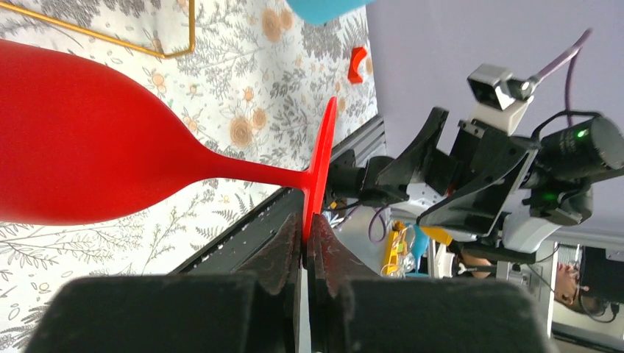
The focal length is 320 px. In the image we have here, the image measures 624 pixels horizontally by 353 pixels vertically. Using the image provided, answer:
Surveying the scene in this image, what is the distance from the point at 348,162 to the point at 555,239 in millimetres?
564

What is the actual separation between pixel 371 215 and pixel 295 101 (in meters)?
0.415

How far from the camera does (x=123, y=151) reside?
0.111 meters

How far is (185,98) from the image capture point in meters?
0.355

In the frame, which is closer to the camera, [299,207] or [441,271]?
[299,207]

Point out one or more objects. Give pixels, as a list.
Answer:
- gold wine glass rack (192, 26)
- red wine glass (88, 147)

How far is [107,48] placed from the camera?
11.18 inches

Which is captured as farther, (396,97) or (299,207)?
(396,97)

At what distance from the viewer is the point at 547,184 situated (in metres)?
0.391

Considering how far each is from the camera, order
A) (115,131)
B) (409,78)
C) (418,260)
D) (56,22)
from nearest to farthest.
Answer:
(115,131) < (56,22) < (409,78) < (418,260)

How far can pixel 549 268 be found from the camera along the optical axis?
865 millimetres

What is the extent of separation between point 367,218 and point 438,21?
0.481m

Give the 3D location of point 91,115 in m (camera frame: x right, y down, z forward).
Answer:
(-0.076, -0.022, 0.107)

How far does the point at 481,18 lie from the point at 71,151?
2.539 ft

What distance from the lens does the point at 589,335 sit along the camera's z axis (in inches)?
137.19

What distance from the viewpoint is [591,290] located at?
0.807m

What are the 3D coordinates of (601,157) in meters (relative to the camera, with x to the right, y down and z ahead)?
(0.286, -0.023, 0.310)

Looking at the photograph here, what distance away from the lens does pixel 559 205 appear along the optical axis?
0.388 m
